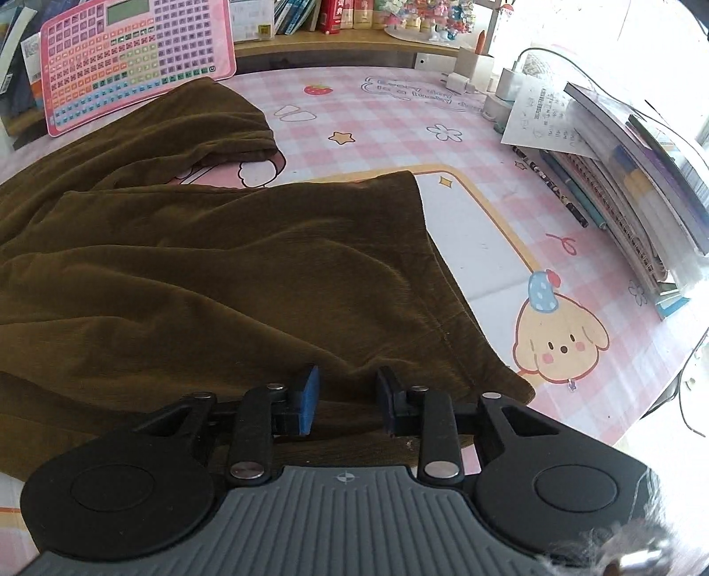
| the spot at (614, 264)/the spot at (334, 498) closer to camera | The spot at (334, 498) |
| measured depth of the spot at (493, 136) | 0.351 m |
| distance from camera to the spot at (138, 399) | 0.127 m |
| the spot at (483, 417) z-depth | 0.080 m |
